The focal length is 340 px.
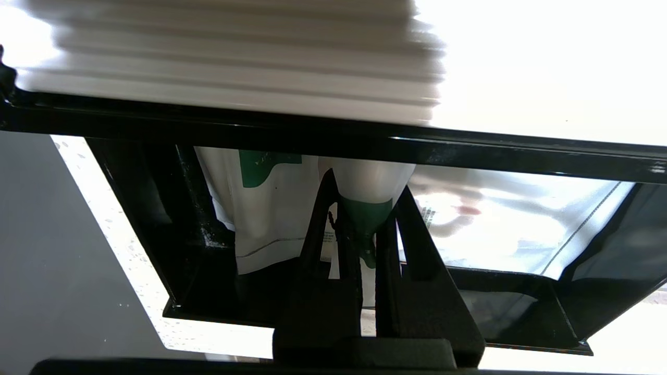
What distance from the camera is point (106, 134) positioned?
8.0 cm

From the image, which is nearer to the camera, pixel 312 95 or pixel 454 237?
pixel 312 95

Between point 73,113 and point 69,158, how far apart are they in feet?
0.399

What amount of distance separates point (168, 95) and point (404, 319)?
0.239 feet

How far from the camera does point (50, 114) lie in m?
0.077

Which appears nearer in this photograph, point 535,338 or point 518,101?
point 518,101

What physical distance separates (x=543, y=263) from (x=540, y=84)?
135 mm

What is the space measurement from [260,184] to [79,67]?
0.213 feet

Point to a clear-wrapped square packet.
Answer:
[495, 218]

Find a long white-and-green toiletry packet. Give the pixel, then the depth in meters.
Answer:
(364, 216), 0.101 meters

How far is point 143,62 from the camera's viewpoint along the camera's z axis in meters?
0.071

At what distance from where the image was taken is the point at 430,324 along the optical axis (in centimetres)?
7.5

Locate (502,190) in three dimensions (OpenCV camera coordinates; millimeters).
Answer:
(73, -1, 146)

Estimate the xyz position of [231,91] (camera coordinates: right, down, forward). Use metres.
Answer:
(-0.022, -0.022, 0.074)

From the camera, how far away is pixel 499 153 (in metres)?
0.077

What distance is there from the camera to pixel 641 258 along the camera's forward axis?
135 mm

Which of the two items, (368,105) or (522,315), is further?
(522,315)

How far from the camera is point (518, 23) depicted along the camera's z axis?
62mm

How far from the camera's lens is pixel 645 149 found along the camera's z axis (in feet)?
0.255
